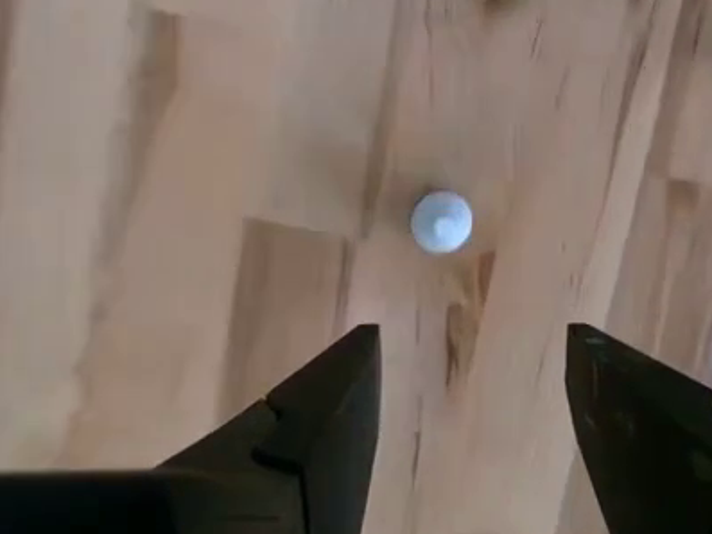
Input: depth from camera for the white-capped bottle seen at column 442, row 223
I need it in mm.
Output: 166
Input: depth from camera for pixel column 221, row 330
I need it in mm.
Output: 220
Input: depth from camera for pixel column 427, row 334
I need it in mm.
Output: 212
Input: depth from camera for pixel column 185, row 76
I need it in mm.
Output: 208
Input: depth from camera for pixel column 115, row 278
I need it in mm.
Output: 222
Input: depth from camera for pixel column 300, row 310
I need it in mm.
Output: 216
